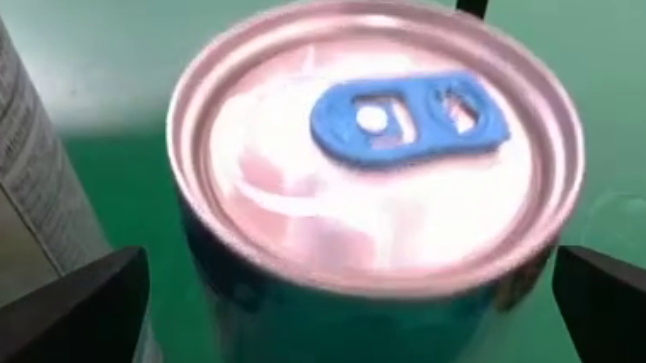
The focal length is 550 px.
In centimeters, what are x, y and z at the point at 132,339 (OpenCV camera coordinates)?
(-3.4, 2.8, 9.7)

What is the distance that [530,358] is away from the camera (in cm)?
19.0

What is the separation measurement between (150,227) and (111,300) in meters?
0.136

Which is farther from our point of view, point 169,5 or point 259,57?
point 169,5

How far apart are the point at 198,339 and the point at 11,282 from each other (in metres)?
0.097

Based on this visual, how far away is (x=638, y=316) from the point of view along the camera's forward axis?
85 mm

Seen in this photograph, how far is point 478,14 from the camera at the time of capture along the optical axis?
192mm

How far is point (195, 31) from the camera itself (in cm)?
30.4

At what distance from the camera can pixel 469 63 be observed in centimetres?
10.7

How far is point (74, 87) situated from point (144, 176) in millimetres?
74

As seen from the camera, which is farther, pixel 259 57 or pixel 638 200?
pixel 638 200

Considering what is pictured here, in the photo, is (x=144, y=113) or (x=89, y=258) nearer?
(x=89, y=258)

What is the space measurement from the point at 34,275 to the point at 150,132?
155 mm

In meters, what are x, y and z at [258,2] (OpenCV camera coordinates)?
(-0.038, -0.105, 0.324)

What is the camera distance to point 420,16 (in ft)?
0.358

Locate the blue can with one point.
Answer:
[377, 169]

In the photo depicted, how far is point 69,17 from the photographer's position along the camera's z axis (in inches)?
12.23

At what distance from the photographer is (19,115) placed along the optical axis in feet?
0.312
